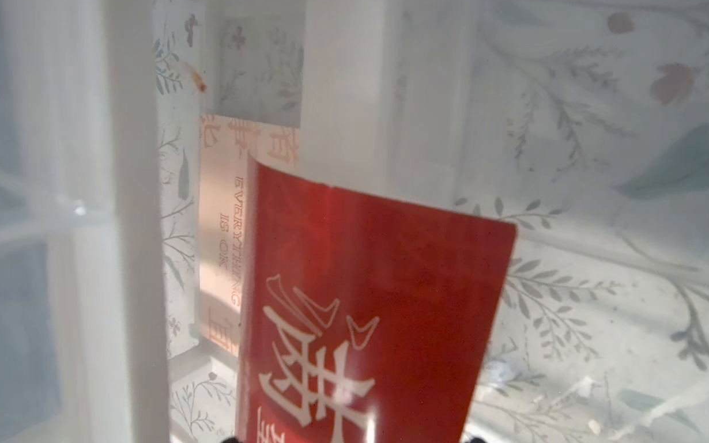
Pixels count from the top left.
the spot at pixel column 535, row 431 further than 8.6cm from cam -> Yes.
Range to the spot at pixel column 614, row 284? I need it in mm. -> 139
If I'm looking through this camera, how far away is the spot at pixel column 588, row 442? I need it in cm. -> 15.0
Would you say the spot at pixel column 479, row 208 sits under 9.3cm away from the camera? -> No.
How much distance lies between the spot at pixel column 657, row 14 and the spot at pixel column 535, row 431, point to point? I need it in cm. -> 15.0
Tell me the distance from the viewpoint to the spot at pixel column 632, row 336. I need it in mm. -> 138
